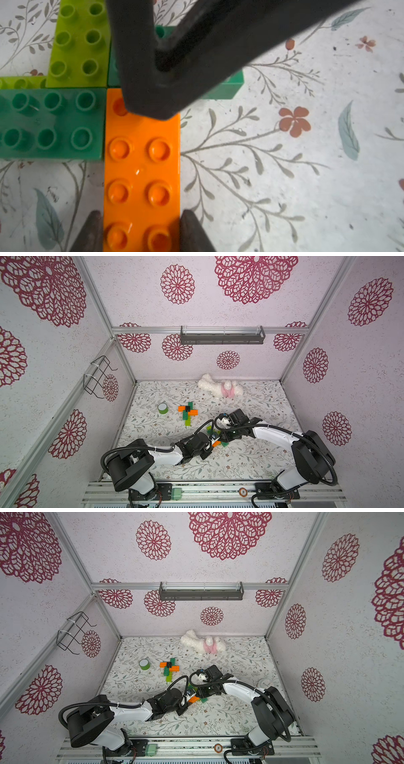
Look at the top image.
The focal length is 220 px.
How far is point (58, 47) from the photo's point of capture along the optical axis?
0.294 feet

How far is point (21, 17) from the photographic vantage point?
133mm

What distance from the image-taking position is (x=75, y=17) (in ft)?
0.303

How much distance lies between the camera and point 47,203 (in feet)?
0.376

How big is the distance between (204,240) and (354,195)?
0.303 feet

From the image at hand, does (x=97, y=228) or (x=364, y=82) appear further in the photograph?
(x=364, y=82)

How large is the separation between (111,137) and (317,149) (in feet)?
0.361

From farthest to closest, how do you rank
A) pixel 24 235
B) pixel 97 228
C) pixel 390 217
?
pixel 390 217 → pixel 24 235 → pixel 97 228

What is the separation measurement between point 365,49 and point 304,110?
0.054m

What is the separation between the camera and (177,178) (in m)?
0.088

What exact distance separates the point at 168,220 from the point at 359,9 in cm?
16.9

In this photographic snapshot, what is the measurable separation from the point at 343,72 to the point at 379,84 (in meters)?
0.019

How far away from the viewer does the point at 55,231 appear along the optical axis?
0.113m

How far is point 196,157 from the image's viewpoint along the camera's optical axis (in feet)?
0.428

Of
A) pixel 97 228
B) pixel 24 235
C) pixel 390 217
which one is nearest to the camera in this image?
pixel 97 228

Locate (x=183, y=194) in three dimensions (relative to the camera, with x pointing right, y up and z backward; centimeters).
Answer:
(-1.1, -3.4, -12.6)

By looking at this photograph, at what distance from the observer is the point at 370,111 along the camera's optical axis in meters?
0.149

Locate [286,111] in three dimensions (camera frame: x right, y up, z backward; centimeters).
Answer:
(4.5, 0.9, -14.3)

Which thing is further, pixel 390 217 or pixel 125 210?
pixel 390 217

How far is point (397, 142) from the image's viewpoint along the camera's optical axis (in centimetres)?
14.8

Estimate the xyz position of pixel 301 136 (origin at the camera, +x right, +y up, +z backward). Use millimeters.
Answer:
(51, -4, -141)

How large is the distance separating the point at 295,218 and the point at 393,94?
3.40 inches

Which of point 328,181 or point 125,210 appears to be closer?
point 125,210
